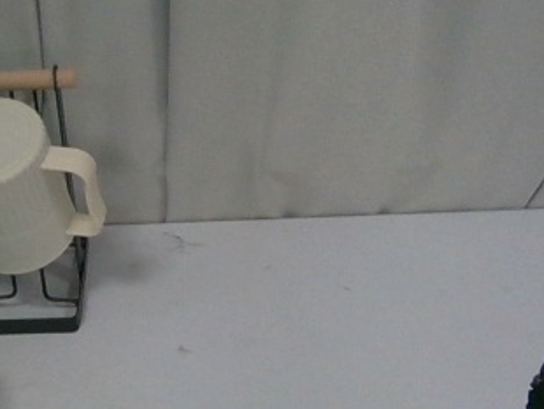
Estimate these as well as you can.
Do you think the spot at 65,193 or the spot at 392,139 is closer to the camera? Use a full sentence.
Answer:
When the spot at 65,193 and the spot at 392,139 are compared by distance to the camera, the closer is the spot at 65,193.
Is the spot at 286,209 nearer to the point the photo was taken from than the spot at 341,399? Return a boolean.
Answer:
false
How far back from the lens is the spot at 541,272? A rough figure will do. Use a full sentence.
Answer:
The camera depth at the spot at 541,272 is 60 centimeters.
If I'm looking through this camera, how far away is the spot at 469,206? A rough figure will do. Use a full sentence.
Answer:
The distance between the camera and the spot at 469,206 comes out to 68 centimeters.
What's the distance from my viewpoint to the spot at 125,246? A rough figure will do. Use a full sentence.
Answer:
The spot at 125,246 is at a depth of 60 centimeters.
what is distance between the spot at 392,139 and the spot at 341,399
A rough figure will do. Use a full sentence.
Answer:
distance from the spot at 392,139 to the spot at 341,399 is roughly 25 centimeters
